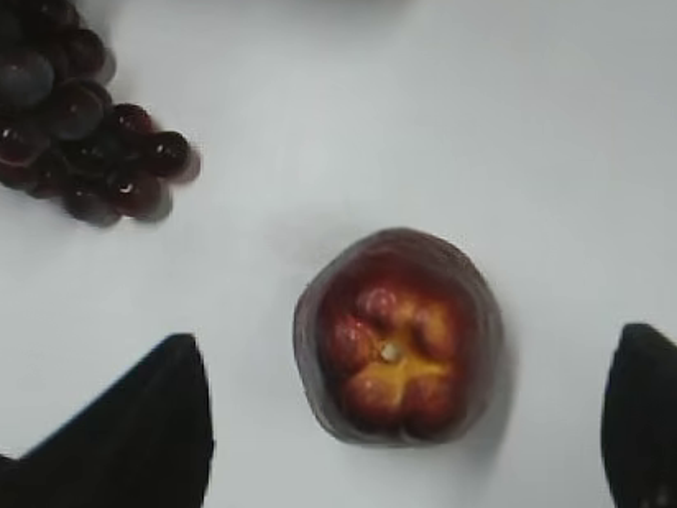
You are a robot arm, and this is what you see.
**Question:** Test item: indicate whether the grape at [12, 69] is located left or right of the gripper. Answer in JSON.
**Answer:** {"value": "left"}

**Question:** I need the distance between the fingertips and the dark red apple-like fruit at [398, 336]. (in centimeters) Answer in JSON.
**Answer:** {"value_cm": 10.0}

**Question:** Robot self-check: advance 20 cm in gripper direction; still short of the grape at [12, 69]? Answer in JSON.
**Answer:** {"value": false}

